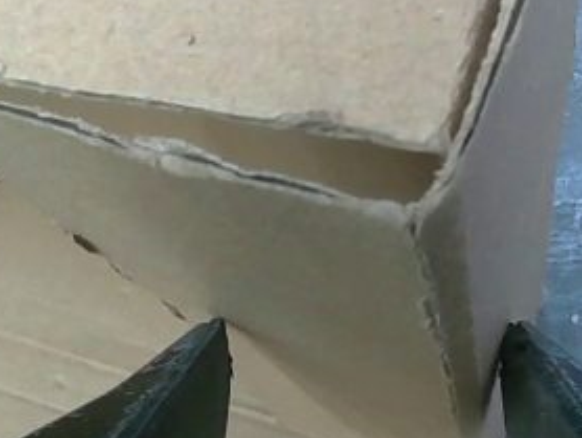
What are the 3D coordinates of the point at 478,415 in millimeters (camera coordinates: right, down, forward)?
(35, 37, 149)

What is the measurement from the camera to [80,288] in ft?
0.924

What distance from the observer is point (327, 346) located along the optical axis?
13.8 centimetres

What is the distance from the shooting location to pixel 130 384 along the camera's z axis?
11.3cm

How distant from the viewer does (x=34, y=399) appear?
0.267 metres

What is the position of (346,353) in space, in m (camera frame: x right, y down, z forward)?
(0.009, 0.022, 0.136)

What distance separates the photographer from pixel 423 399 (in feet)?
0.460

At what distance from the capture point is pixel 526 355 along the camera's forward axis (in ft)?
0.408

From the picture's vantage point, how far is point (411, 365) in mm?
124

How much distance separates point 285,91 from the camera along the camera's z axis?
7.9 centimetres

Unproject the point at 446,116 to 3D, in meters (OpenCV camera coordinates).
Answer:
(0.014, -0.009, 0.073)

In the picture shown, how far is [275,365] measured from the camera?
0.175 metres
